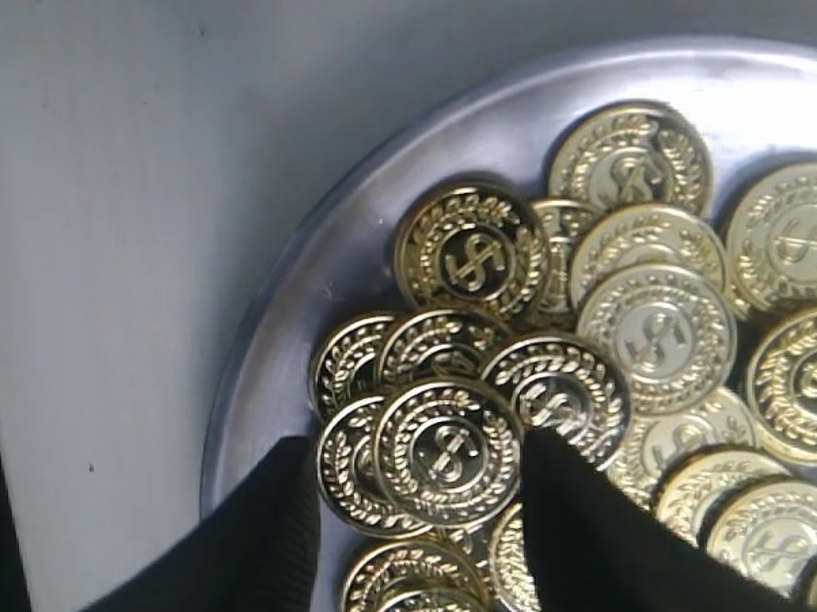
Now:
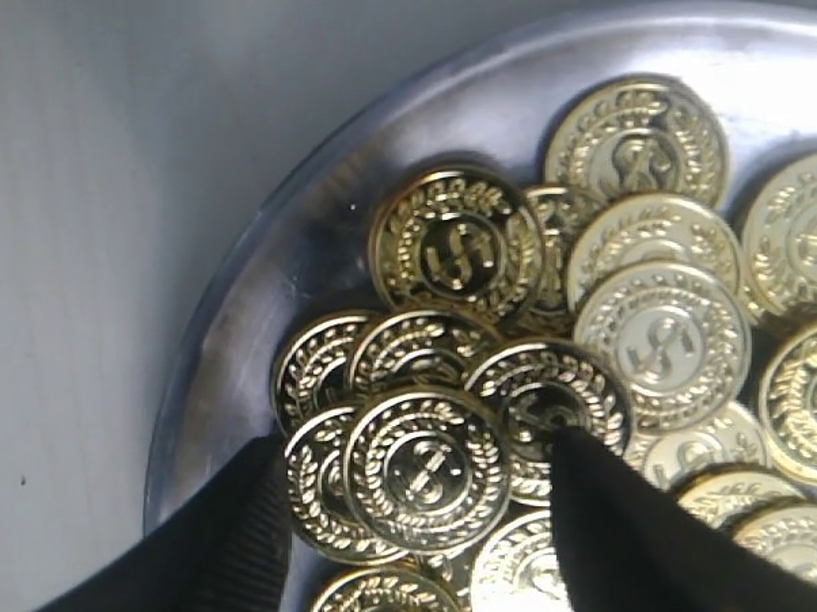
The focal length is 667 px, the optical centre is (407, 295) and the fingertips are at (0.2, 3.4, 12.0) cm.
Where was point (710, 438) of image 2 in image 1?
[702, 421]
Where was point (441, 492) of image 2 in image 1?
[460, 471]
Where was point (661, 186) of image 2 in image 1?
[652, 197]
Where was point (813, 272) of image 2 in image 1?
[792, 270]
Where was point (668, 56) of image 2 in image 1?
[656, 84]
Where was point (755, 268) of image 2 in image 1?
[739, 267]
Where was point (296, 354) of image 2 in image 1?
[332, 351]
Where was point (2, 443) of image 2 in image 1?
[73, 434]
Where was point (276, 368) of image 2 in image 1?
[314, 363]
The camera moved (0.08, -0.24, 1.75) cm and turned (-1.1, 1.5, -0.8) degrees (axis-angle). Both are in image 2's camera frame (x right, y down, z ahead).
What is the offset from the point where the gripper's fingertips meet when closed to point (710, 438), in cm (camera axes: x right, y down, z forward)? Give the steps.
In image 1: (702, 421)
Lens distortion: small
Corrected for the turn = (702, 421) rotated by (1.1, -1.5, 0.8) degrees = (679, 410)
Parallax in x = 679 − 710 = -31 px
Pixels from centre = 679 − 407 = 272 px
Depth = (focal length × move right − pixels from centre × move ahead) / parallax = (667 × 0.08 − 272 × 1.75) / (-31) = (53.36 − 476) / (-31) = -422.64 / (-31) = 13.6 cm
Right of the camera = (x − centre x) × depth / focal length = (710 − 407) × 13.6 / 667 = 6.2 cm
Down from the camera = (y − centre y) × depth / focal length = (438 − 295) × 13.6 / 667 = 2.9 cm
From the fingertips = (right, down, depth) − fingertips = (6.2, 2.9, 13.6) − (0.2, 3.4, 12.0) = (6.0, -0.5, 1.6) cm
If I closed now, would that point be between the fingertips? no
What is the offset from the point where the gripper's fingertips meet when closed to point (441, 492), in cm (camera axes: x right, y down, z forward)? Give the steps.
In image 1: (460, 471)
Lens distortion: small
Corrected for the turn = (460, 471) rotated by (1.1, -1.5, 0.8) degrees = (440, 458)
Parallax in y = 458 − 492 = -34 px
Pixels from centre = 458 − 295 = 163 px
Depth = (focal length × move down − pixels from centre × move ahead) / parallax = (667 × (-0.24) − 163 × 1.75) / (-34) = (-160.08 − 285.25) / (-34) = -445.33 / (-34) = 13.1 cm
Right of the camera = (x − centre x) × depth / focal length = (441 − 407) × 13.1 / 667 = 0.7 cm
Down from the camera = (y − centre y) × depth / focal length = (492 − 295) × 13.1 / 667 = 3.9 cm
From the fingertips = (right, down, depth) − fingertips = (0.7, 3.9, 13.1) − (0.2, 3.4, 12.0) = (0.5, 0.5, 1.1) cm
If I closed now, would that point be between the fingertips? maybe
